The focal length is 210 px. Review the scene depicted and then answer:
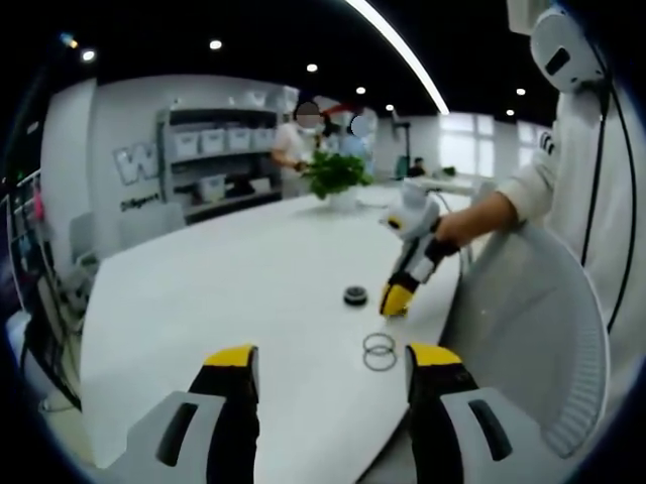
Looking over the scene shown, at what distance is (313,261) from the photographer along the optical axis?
0.54 meters

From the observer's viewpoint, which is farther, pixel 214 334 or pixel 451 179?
pixel 451 179

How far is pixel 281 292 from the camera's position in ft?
1.35

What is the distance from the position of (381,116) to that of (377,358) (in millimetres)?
5880

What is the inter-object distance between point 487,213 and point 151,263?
90.7 centimetres

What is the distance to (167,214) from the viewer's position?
1.04 m

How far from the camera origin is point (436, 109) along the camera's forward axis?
13.249 ft

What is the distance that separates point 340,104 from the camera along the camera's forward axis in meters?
3.84

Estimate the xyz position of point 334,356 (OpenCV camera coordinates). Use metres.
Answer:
(0.009, 0.147, 0.262)

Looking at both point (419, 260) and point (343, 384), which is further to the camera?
point (419, 260)

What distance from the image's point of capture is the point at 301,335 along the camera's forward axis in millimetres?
301

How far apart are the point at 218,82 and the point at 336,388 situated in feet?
11.26

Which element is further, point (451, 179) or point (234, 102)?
point (451, 179)

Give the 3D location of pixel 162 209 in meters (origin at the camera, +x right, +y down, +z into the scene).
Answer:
(-1.018, -0.232, 1.012)

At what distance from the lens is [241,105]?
6.282ft

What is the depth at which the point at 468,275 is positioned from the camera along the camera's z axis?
1.270 feet

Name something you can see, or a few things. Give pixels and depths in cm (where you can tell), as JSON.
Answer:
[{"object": "rings", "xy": [381, 351]}, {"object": "wheel", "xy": [355, 294], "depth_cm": 36.6}]

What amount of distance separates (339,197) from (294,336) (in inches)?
31.96
